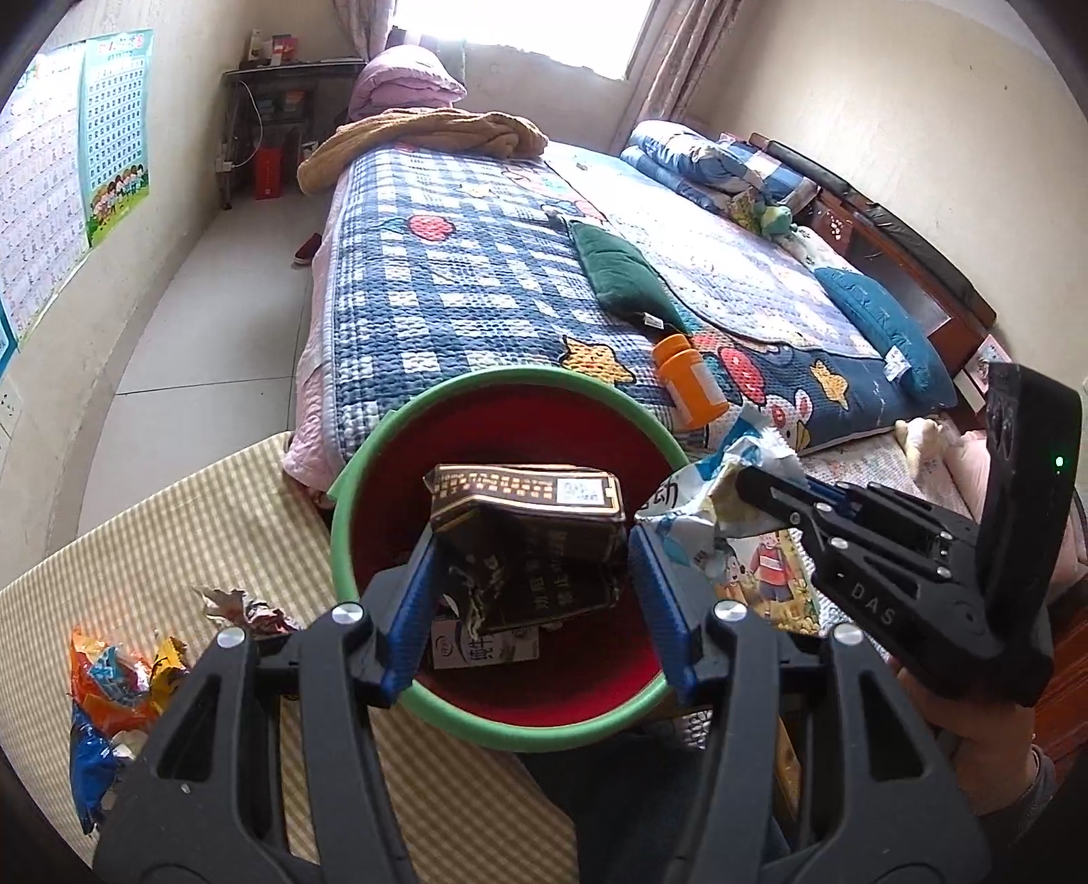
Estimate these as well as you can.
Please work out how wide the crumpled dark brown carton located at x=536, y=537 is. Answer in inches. 1.9 inches.
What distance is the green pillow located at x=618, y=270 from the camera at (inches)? 24.8 inches.
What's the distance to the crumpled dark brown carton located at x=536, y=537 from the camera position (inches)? 4.3 inches.
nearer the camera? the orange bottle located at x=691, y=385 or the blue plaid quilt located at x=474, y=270 The orange bottle.
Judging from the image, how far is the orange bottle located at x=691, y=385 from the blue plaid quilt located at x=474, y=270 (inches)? 12.8 inches.
